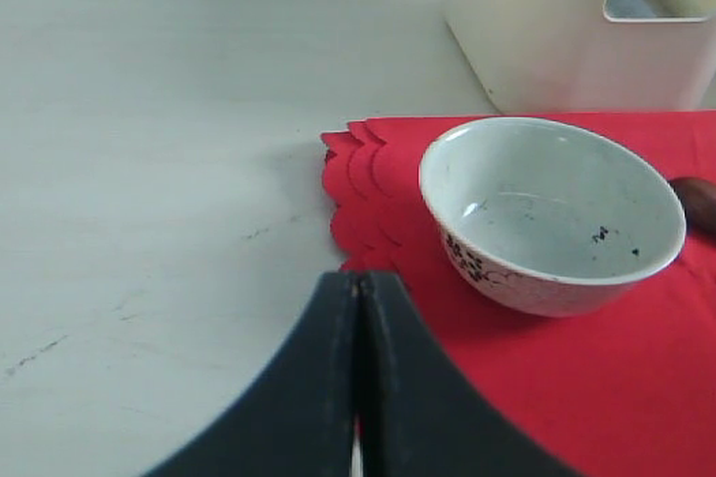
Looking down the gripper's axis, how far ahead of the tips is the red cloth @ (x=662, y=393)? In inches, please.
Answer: About 5.1 inches
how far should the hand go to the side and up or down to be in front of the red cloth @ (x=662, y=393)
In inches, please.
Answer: Right: 5.0 inches and down: 5.1 inches
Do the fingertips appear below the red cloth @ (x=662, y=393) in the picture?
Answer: No
